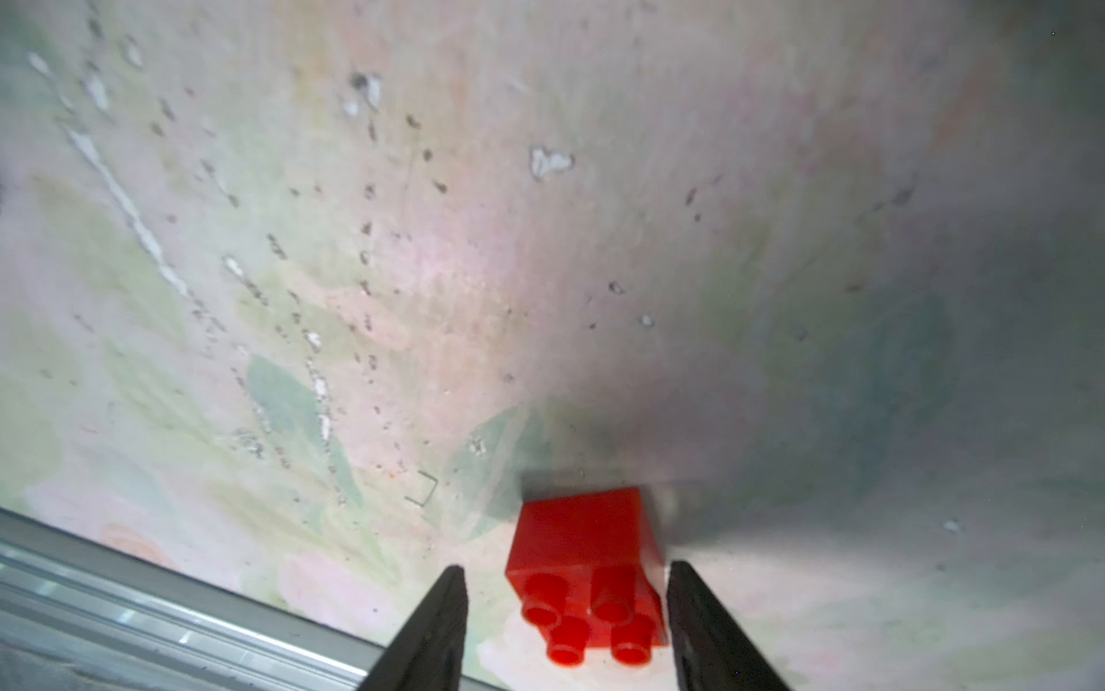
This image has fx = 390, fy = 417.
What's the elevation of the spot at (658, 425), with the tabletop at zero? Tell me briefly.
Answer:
The spot at (658, 425) is 0.000 m above the tabletop.
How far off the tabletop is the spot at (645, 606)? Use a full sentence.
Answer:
Relative to the tabletop, the height of the spot at (645, 606) is 0.018 m.
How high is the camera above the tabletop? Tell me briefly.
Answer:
The camera is 0.069 m above the tabletop.
